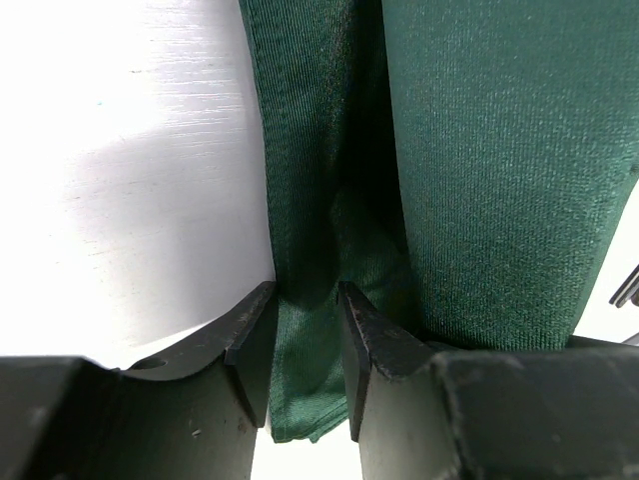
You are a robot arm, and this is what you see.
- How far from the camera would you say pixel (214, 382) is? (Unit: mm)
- 68 millimetres, roughly.
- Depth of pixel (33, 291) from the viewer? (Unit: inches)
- Looks like 4.3 inches.
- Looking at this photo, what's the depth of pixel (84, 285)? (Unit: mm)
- Roughly 115 millimetres.
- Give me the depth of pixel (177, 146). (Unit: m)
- Pixel (177, 146) sits about 0.108 metres away.
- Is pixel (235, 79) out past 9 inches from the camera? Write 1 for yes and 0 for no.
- 0
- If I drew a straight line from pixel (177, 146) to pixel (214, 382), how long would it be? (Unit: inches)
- 2.7 inches or so.
